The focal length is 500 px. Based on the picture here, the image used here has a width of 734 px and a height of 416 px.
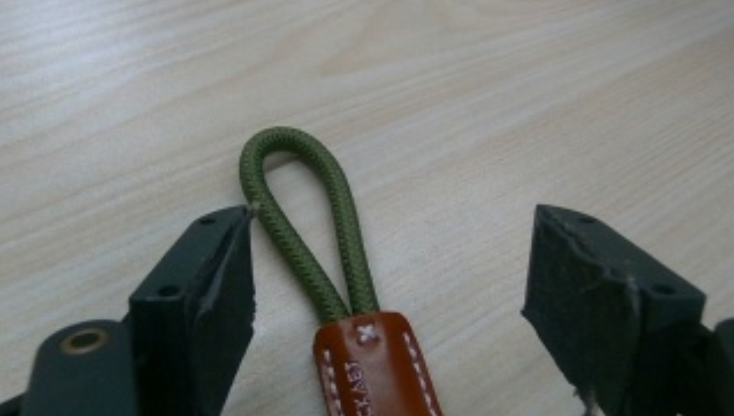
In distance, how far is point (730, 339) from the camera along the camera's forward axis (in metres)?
0.06

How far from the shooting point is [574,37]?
207 mm

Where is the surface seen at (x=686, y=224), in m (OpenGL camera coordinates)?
(0.103, -0.005, -0.164)

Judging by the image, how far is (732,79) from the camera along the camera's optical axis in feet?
0.68

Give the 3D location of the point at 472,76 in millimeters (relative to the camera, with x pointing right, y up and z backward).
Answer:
(39, 49, -188)

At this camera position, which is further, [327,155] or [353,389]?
[327,155]

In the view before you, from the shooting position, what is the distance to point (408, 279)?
0.14 meters

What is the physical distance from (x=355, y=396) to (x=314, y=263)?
0.04 m

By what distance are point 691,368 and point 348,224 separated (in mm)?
91

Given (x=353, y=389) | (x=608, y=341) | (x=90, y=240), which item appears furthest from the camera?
(x=90, y=240)

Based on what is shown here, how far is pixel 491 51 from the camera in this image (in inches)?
7.72

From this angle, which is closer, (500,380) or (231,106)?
(500,380)

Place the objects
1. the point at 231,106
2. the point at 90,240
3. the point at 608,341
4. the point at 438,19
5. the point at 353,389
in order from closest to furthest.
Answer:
the point at 608,341
the point at 353,389
the point at 90,240
the point at 231,106
the point at 438,19

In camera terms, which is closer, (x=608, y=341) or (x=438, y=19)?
(x=608, y=341)

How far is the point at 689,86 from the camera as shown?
20.0 cm

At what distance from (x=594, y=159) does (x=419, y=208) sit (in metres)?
0.07

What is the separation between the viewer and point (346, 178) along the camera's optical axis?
0.15 metres

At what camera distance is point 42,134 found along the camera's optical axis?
0.492ft

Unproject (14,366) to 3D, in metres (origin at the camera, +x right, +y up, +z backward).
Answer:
(-0.083, -0.038, -0.115)

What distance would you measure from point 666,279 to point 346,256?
0.08 m

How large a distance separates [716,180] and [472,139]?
87mm

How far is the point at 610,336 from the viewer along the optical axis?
73 millimetres

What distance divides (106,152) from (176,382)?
10.5 centimetres
